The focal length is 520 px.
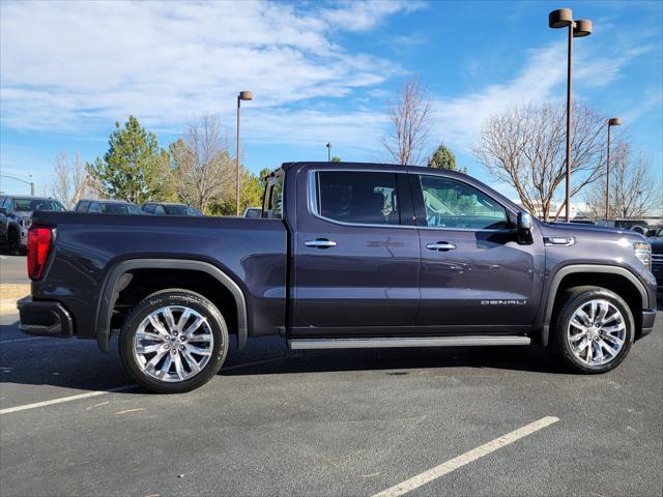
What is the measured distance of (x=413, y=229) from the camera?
4543mm

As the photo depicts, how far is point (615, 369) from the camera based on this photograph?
5.12 meters

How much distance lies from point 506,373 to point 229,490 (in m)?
3.10

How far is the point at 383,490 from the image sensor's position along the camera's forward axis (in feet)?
9.25

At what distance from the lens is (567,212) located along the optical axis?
1565cm

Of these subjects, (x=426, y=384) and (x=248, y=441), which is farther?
(x=426, y=384)

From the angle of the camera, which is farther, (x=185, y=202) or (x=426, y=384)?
(x=185, y=202)

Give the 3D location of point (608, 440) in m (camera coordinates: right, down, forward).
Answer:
(1.85, 1.28, 3.47)

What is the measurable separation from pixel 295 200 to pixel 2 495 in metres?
2.85

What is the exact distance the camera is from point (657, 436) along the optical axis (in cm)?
354

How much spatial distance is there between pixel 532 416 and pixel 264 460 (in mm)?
2022

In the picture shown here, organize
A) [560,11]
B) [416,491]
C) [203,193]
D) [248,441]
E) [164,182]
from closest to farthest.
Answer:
[416,491] < [248,441] < [560,11] < [203,193] < [164,182]

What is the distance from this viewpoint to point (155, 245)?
4172 millimetres

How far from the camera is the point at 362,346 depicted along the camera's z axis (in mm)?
4410

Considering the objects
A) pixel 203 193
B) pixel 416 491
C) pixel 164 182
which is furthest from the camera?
pixel 164 182

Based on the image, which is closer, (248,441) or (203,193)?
(248,441)

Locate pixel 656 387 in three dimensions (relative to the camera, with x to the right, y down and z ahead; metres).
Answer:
(2.84, 1.22, 4.55)

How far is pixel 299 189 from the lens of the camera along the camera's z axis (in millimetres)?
4559

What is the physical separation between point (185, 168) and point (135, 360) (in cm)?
2968

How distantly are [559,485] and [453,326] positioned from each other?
1904 millimetres

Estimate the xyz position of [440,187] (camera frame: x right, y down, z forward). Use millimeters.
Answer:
(1007, -558, 4793)

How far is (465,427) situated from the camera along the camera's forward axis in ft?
12.0

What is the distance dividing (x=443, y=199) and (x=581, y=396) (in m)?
2.03
